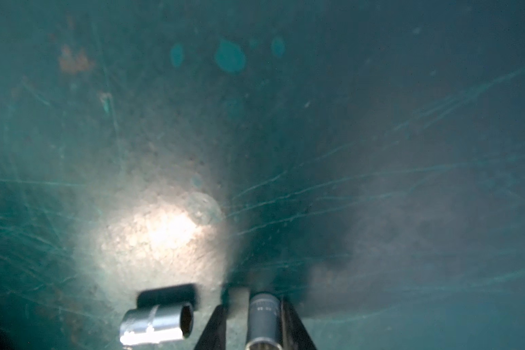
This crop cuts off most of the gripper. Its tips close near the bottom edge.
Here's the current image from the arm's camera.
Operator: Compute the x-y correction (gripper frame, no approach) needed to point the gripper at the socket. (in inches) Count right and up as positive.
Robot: 0.0, 0.6
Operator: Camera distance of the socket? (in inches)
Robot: 3.1
